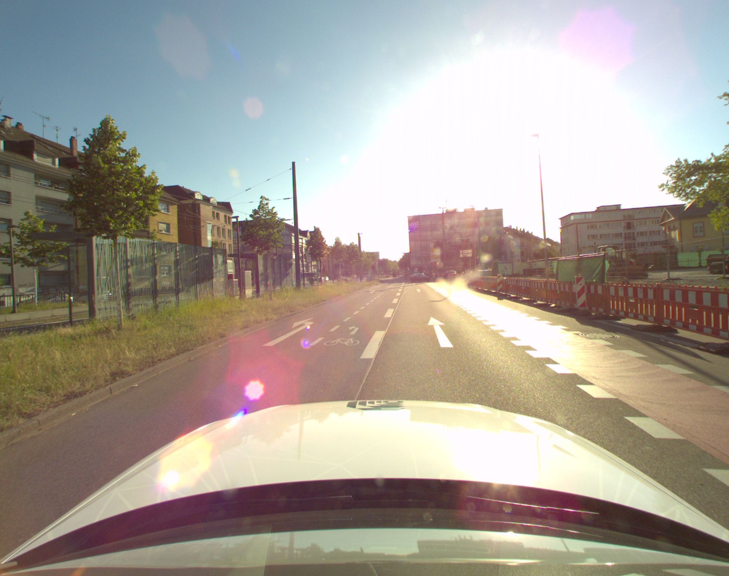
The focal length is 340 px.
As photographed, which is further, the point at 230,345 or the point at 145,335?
the point at 145,335

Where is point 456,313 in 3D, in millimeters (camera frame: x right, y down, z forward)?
(3477, 916, 13056)

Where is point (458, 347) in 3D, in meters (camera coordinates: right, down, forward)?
(1.90, 1.18, 7.02)

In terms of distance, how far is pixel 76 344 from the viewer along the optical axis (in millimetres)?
7676

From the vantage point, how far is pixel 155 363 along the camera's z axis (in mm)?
6166

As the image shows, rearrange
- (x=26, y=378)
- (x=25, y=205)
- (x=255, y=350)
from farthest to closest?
(x=25, y=205)
(x=255, y=350)
(x=26, y=378)

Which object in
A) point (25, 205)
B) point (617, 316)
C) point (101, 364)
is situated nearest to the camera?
point (101, 364)

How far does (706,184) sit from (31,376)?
47.8 m

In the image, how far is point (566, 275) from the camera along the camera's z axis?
44.5 ft

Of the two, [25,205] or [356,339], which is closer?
[356,339]

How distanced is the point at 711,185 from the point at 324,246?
118ft

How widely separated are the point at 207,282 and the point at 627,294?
51.6ft

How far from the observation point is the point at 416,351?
22.6 ft

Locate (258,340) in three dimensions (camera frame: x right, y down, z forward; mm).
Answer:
(-2621, 1255, 8646)

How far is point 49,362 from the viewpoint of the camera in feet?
18.3

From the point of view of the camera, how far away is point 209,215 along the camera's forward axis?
2629 inches

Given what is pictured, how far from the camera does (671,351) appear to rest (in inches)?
241

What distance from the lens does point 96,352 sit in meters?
6.73

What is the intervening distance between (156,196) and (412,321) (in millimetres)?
8330

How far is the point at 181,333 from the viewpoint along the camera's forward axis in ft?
30.3

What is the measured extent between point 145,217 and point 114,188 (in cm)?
118

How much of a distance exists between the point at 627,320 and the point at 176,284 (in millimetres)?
15221

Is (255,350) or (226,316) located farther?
(226,316)
